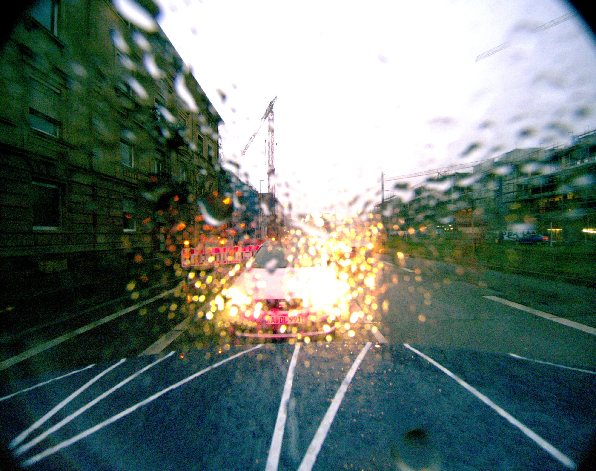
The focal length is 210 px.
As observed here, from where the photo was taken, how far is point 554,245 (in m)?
21.6

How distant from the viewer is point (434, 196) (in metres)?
70.9

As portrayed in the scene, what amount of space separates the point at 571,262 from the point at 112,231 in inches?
927

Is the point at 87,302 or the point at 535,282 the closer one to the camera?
the point at 87,302

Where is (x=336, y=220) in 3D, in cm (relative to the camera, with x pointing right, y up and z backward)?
(1204, 569, -6747)

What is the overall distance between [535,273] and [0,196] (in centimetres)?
1797

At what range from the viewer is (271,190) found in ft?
126

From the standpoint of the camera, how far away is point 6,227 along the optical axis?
6727 millimetres

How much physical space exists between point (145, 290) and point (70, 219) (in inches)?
209

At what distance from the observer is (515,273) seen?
22.9 ft

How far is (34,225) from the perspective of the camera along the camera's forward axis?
302 inches

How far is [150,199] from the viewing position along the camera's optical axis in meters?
12.9

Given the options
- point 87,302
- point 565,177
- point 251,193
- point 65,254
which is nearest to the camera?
point 87,302

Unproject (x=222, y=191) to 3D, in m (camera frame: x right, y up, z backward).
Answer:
(-8.76, 5.31, -23.90)

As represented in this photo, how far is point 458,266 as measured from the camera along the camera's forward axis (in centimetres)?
920

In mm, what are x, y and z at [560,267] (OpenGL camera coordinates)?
(11582, -1325, -9281)

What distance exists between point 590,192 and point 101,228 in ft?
215

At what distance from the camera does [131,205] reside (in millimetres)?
11879

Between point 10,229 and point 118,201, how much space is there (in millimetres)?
4282

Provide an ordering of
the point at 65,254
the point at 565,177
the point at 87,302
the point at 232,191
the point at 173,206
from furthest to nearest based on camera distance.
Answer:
the point at 565,177, the point at 232,191, the point at 173,206, the point at 65,254, the point at 87,302

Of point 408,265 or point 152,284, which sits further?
point 408,265

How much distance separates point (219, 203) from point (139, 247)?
1277 cm

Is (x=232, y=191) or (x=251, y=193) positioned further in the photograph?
(x=251, y=193)
